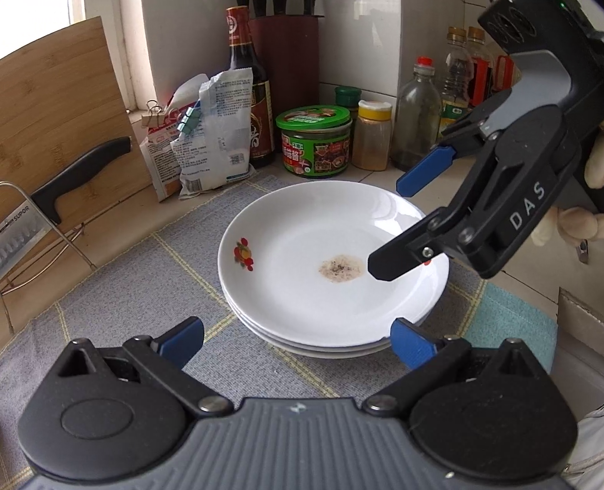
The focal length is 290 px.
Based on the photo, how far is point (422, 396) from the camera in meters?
0.061

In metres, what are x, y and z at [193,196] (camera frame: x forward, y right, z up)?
(0.366, -0.147, 0.066)

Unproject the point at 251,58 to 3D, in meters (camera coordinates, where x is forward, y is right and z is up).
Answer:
(0.319, -0.065, 0.249)

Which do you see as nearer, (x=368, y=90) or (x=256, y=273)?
(x=256, y=273)

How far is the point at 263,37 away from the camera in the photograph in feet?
1.053

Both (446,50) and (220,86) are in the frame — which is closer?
(220,86)

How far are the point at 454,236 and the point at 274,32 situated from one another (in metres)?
0.383

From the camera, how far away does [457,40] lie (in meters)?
0.323

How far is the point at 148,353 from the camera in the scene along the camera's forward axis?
0.082 metres

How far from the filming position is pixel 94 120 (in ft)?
0.788

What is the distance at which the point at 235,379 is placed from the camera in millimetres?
184

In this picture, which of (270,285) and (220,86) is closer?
(270,285)

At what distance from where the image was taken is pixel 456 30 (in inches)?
12.26

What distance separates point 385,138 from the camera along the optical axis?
0.374 meters

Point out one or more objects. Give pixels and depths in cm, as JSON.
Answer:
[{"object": "grey mat", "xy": [139, 301], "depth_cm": 23.6}]

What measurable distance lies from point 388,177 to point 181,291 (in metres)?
0.307

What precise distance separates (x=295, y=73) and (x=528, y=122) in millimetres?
367

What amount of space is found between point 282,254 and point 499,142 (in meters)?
0.192
